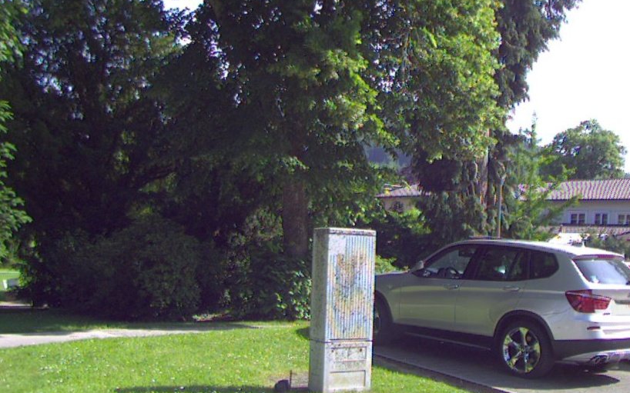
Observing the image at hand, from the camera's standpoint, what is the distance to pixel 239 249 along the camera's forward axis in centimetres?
2268

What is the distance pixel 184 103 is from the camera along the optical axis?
67.0 ft

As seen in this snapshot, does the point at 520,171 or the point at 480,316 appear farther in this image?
the point at 520,171

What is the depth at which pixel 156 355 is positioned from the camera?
930cm

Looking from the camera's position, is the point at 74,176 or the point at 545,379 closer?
the point at 545,379

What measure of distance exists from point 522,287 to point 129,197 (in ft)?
63.9

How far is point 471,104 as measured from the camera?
18407mm

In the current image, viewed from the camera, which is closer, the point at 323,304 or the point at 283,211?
the point at 323,304

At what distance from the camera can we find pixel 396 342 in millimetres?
11261

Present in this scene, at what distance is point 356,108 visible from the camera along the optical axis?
1645cm

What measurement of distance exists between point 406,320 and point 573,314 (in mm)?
2726

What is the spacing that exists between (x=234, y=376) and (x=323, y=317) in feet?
4.38

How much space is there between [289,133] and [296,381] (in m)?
12.3

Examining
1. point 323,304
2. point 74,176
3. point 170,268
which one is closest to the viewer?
point 323,304

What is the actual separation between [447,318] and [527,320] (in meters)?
1.23

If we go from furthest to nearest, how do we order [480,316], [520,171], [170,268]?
1. [520,171]
2. [170,268]
3. [480,316]

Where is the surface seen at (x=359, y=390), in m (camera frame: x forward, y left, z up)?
(7.66, -0.46, -1.92)

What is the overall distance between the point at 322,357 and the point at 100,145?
2147cm

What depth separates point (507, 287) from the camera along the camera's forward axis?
952cm

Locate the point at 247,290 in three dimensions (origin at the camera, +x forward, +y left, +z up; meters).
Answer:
(19.07, 1.70, -2.29)

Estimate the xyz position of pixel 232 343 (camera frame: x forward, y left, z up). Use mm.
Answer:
(10330, 1143, -1945)

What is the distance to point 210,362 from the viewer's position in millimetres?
8900

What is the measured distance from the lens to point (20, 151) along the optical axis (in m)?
23.9
